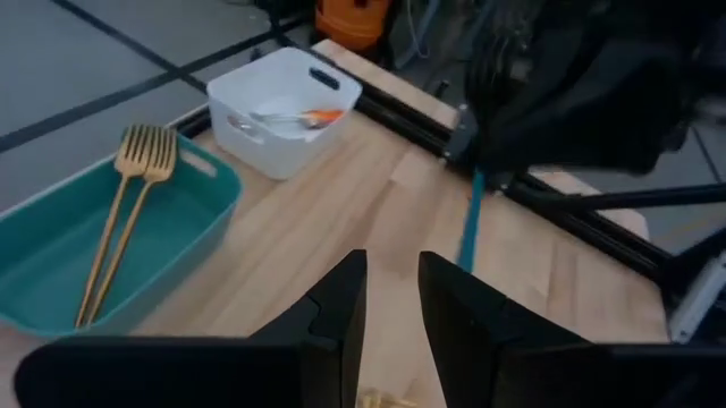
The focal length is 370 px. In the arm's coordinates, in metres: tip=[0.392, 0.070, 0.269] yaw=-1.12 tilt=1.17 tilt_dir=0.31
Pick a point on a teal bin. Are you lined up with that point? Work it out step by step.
Teal bin: at (51, 227)
Going straight down, the gripper lands: below the image
Gap right in the image: about -0.236 m
Gap up in the image: about 0.162 m
Image right, in the arm's axes = (cos(yaw), sin(yaw)) = (cos(-1.12), sin(-1.12)) = (0.436, -0.900)
Image up, in the arm's axes = (-sin(yaw), cos(yaw)) = (0.900, 0.436)
Move = gap right * image right + gap up * image up = -0.236 * (0.436, -0.900) + 0.162 * (0.900, 0.436) = (0.043, 0.283) m
Target = tip + move = (0.392, 0.070) + (0.043, 0.283) = (0.435, 0.353) m
Distance to move = sqrt(0.043^2 + 0.283^2) = 0.286 m
Lined up (within 0.02 m)? 0.286 >= 0.02, so no
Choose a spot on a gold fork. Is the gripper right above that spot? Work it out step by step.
Gold fork: at (162, 136)
Going straight down, the gripper lands: below the image
Gap right in the image: about -0.170 m
Gap up in the image: about 0.251 m
Image right, in the arm's axes = (cos(yaw), sin(yaw)) = (cos(-1.12), sin(-1.12)) = (0.436, -0.900)
Image up, in the arm's axes = (-sin(yaw), cos(yaw)) = (0.900, 0.436)
Move = gap right * image right + gap up * image up = -0.170 * (0.436, -0.900) + 0.251 * (0.900, 0.436) = (0.152, 0.262) m
Target = tip + move = (0.392, 0.070) + (0.152, 0.262) = (0.544, 0.332) m
Distance to move = sqrt(0.152^2 + 0.262^2) = 0.303 m
Lined up (within 0.02 m)? 0.303 >= 0.02, so no
